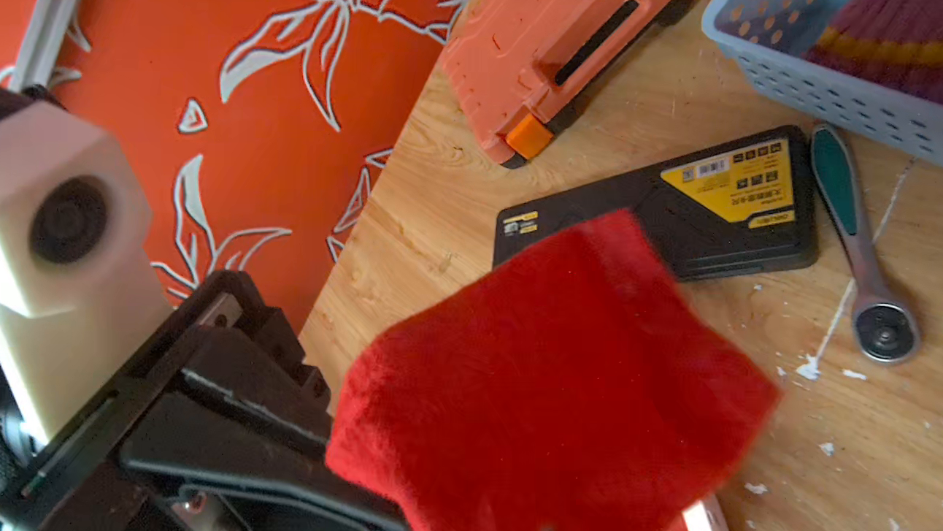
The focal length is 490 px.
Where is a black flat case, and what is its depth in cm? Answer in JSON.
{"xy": [703, 209], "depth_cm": 35.3}
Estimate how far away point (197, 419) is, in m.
0.132
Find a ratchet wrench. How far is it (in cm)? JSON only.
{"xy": [862, 257], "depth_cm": 29.5}
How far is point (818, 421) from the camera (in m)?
0.293
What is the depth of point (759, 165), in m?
0.333
